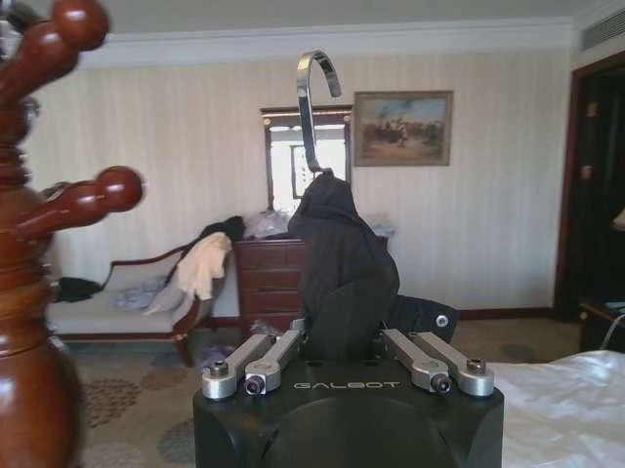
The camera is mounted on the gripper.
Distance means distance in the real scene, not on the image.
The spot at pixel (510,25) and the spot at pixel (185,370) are 3.69 meters apart.
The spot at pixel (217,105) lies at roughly 3.23 meters from the camera.
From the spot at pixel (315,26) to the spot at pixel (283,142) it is 0.95 meters.
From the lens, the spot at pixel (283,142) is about 3.22 meters away.
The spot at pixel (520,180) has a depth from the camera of 3.31 meters.
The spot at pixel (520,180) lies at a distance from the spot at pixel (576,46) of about 1.11 meters.
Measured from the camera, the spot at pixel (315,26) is 3.07 meters away.
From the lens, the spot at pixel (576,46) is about 3.04 meters away.
